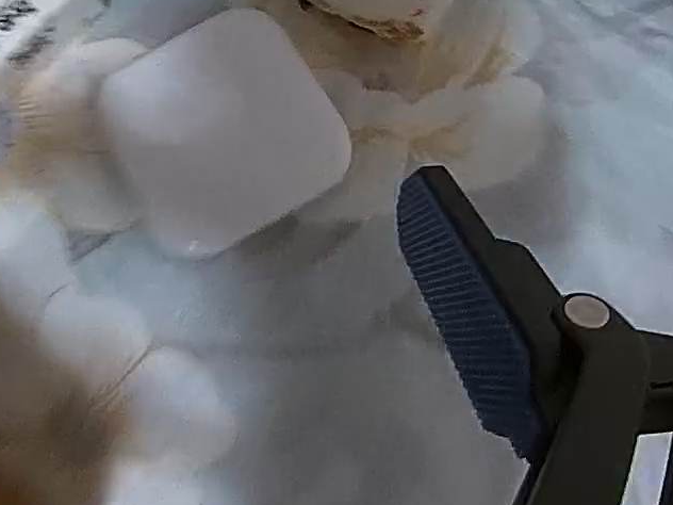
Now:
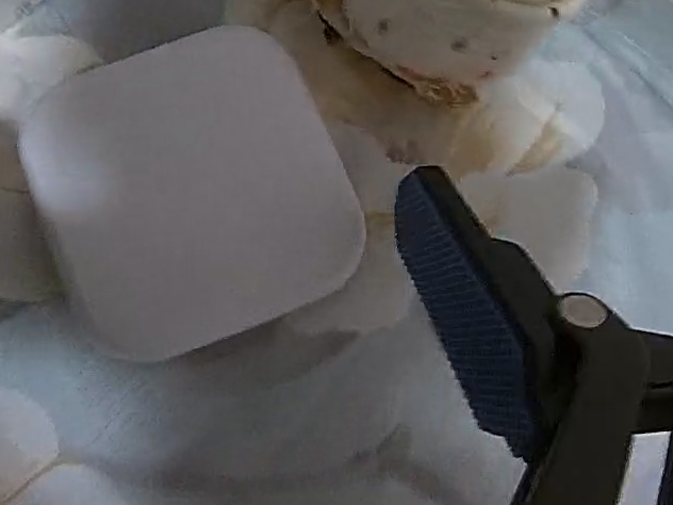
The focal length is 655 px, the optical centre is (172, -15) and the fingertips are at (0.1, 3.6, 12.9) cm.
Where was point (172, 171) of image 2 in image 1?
[204, 120]
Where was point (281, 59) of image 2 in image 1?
[273, 28]
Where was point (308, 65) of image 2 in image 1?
[294, 29]
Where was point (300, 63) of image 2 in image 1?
[288, 29]
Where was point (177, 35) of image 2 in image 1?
[195, 23]
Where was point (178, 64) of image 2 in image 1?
[198, 44]
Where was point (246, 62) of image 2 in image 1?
[248, 34]
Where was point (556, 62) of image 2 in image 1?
out of view
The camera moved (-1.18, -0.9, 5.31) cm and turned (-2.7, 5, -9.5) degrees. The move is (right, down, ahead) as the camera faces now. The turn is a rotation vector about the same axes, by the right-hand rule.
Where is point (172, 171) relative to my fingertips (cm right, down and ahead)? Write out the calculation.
In image 1: (204, 120)
Lens distortion: small
Corrected for the turn = (204, 120) rotated by (2.7, -5, 9.5) degrees = (127, 87)
Parallax in y = 87 - 171 = -84 px
Pixels from centre = 87 - (-15) = 102 px
Depth = (focal length · move down - pixels from centre · move ahead) / parallax = (655 · (-0.9) - 102 · 5.31) / (-84) = (-589.5 - 541.62) / (-84) = -1131.12 / (-84) = 13.5 cm
Right of the camera = (x - centre x) · depth / focal length = (172 - 172) · 13.5 / 655 = 0.0 cm
Down from the camera = (y - centre y) · depth / focal length = (171 - (-15)) · 13.5 / 655 = 3.8 cm
Offset = (right, down, depth) - fingertips = (0.0, 3.8, 13.5) - (0.1, 3.6, 12.9) = (-0.1, 0.2, 0.6) cm
If I closed now, would that point be between the fingertips? yes
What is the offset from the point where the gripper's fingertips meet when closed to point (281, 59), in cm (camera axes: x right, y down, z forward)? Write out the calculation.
In image 1: (273, 28)
Lens distortion: small
Corrected for the turn = (273, 28) rotated by (2.7, -5, 9.5) degrees = (209, 8)
Parallax in x = 209 - 281 = -72 px
Pixels from centre = 209 - 172 = 37 px
Depth = (focal length · move right - pixels from centre · move ahead) / parallax = (655 · (-1.18) - 37 · 5.31) / (-72) = (-772.9 - 196.47) / (-72) = -969.37 / (-72) = 13.5 cm
Right of the camera = (x - centre x) · depth / focal length = (281 - 172) · 13.5 / 655 = 2.2 cm
Down from the camera = (y - centre y) · depth / focal length = (59 - (-15)) · 13.5 / 655 = 1.5 cm
Offset = (right, down, depth) - fingertips = (2.2, 1.5, 13.5) - (0.1, 3.6, 12.9) = (2.1, -2.1, 0.6) cm
If I closed now, would that point be between the fingertips? no
